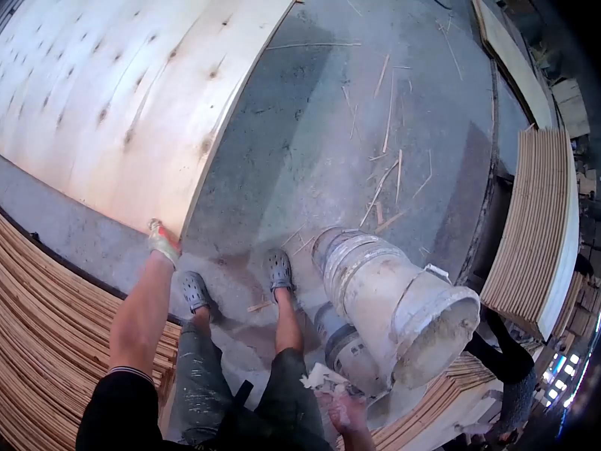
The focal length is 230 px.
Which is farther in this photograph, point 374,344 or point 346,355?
point 346,355

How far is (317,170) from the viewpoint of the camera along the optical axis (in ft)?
3.502

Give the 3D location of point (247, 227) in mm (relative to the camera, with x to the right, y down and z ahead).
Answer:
(-244, 10, 1048)

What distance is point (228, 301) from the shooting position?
3.585ft

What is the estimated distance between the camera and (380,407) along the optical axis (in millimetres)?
711

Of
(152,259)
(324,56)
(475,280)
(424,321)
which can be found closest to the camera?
(424,321)

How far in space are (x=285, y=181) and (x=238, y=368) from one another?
111.2cm

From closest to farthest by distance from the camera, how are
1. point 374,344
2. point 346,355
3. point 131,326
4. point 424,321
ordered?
point 131,326
point 424,321
point 374,344
point 346,355

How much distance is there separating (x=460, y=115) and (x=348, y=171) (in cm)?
108.0

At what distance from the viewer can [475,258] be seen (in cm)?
136.4

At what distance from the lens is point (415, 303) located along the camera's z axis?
0.442m

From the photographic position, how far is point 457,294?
39.5 cm

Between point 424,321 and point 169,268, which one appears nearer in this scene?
point 424,321

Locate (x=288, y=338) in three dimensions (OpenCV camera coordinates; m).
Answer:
(-0.037, 0.438, 0.816)

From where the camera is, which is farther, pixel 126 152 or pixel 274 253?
pixel 274 253

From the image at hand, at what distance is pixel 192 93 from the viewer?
52.8cm

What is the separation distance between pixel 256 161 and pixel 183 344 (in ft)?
2.598

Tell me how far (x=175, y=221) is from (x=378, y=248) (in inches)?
24.77

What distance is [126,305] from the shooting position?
0.316 m

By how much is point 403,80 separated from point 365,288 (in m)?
1.216

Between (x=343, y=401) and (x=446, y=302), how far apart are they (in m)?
0.281

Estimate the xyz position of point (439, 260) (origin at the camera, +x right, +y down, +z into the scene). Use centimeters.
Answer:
(94.9, 23.4, 134.9)

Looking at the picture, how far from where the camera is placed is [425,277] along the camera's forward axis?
508 mm
